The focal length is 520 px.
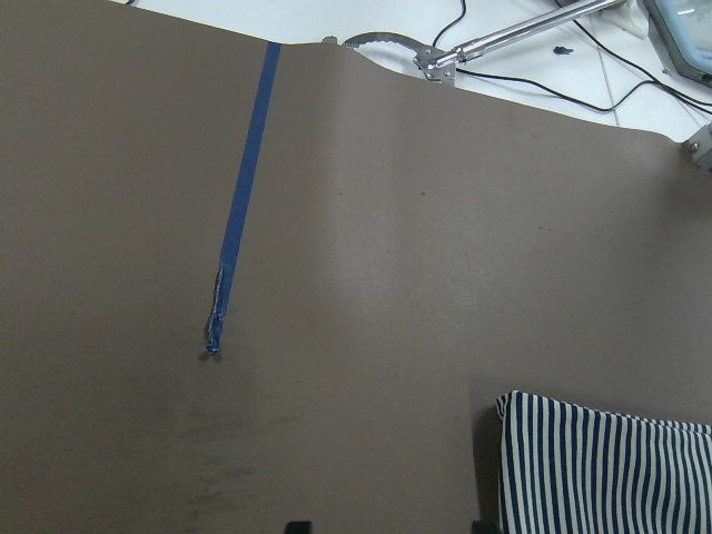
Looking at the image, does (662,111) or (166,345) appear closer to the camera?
(166,345)

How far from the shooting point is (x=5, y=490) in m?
0.227

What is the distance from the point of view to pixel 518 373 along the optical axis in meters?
0.319

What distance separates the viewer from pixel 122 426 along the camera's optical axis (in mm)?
251

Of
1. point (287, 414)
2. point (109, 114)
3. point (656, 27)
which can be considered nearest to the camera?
point (287, 414)

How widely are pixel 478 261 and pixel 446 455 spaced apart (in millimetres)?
130

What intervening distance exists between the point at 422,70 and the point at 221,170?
31.2 cm

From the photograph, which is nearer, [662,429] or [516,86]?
[662,429]

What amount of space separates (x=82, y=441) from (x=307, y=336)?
0.121 metres

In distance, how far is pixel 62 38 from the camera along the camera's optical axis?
35.2cm

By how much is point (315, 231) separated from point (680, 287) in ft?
0.903

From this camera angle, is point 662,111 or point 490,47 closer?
point 490,47

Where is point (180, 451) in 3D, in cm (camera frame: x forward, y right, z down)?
(25.2, -8.6, 8.8)

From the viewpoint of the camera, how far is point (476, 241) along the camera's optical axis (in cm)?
35.7

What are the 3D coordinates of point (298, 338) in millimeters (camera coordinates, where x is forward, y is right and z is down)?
(294, -33, 39)

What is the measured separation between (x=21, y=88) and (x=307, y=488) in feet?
0.984

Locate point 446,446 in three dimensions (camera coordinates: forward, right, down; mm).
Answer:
(286, 50, 98)

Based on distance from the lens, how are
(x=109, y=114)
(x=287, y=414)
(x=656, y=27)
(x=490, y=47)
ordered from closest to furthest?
(x=287, y=414) < (x=109, y=114) < (x=490, y=47) < (x=656, y=27)

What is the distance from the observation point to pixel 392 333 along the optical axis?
31.0 cm

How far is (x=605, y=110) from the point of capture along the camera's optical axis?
0.638 metres

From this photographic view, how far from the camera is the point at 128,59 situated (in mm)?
357

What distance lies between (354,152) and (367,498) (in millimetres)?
225

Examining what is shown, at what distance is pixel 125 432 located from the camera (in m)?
0.250
